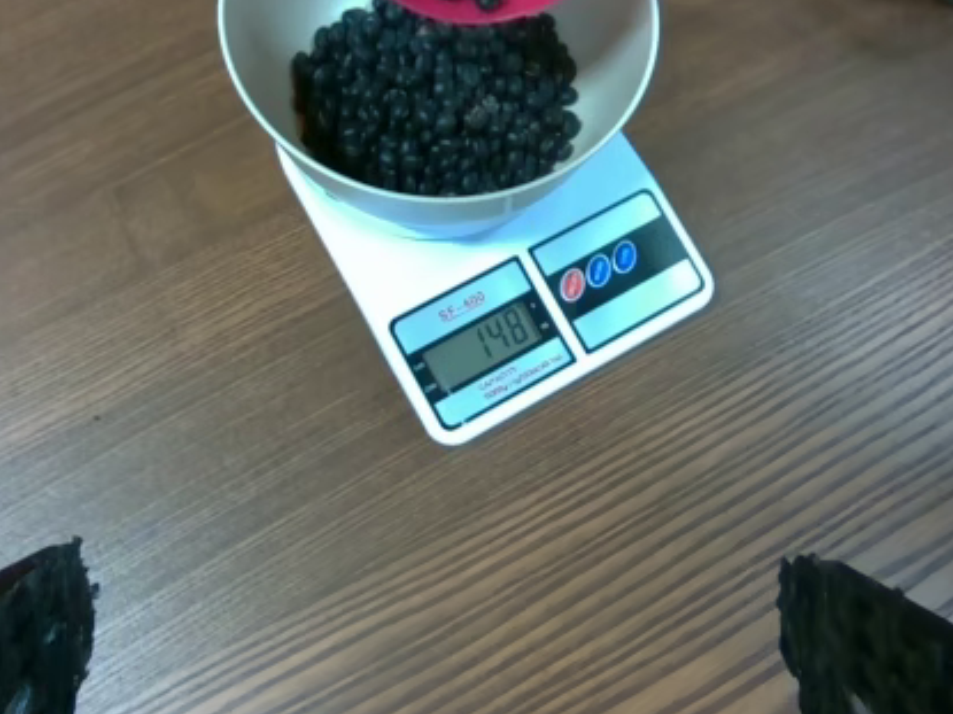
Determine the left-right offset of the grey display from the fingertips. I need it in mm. Right: 20mm.
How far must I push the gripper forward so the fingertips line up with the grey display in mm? Around 227mm.
